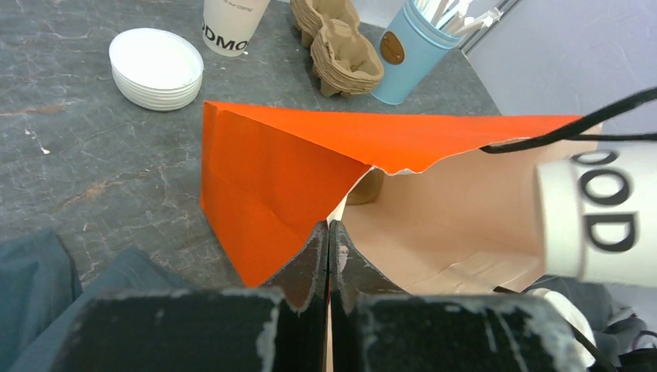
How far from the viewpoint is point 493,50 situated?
2.869 feet

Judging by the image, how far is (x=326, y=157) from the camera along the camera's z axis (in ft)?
0.525

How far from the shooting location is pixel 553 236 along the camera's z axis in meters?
0.161

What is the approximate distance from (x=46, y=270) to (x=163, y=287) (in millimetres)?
85

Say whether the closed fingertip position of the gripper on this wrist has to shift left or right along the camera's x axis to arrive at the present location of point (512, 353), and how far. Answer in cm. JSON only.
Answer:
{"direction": "right", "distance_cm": 1.8}

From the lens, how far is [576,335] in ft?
1.184

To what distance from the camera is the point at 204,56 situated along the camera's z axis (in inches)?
18.13

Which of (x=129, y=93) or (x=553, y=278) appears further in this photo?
(x=553, y=278)

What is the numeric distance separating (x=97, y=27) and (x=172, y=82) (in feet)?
0.467

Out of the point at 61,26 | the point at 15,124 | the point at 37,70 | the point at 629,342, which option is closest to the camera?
the point at 15,124

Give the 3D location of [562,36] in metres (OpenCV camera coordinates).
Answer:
(0.515, -0.338, 0.745)

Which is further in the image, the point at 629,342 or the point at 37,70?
the point at 629,342

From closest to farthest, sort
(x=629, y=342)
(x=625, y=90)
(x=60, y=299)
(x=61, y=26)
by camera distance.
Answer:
(x=60, y=299) → (x=61, y=26) → (x=629, y=342) → (x=625, y=90)

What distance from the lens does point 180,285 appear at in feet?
1.002

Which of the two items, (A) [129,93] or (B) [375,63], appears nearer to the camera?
(A) [129,93]

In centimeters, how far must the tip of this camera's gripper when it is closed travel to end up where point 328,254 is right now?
4.1

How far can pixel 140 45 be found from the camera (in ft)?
1.192

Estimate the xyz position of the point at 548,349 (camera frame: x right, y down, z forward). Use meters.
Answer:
(0.019, 0.015, 0.030)

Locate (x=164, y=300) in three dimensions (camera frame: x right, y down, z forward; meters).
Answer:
(-0.017, 0.011, 0.033)

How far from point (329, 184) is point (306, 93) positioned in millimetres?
396

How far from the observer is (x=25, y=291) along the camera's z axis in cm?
24.4

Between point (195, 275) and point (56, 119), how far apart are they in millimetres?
209

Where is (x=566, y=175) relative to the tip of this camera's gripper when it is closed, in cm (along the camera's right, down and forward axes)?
(11.9, -2.4, 1.8)

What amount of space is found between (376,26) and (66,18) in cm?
56.5

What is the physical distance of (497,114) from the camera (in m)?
0.819

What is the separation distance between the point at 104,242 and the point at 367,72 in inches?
16.58

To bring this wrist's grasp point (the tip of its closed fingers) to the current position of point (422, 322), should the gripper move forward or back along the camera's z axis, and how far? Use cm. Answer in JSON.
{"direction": "back", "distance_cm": 11.8}
